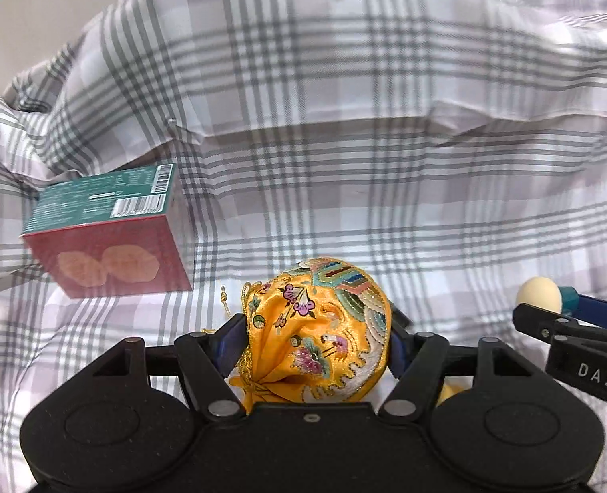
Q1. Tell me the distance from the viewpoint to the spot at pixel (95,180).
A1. 19.8cm

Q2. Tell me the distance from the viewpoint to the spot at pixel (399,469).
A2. 4.1cm

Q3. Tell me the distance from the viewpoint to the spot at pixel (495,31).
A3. 14.4cm

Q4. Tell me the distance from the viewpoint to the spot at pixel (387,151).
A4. 22.2cm

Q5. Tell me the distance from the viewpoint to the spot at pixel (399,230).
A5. 27.5cm

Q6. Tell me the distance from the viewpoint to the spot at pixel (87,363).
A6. 18.8cm

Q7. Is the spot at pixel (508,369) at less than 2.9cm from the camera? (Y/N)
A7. N

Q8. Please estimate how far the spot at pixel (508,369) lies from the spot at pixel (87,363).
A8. 28.0cm

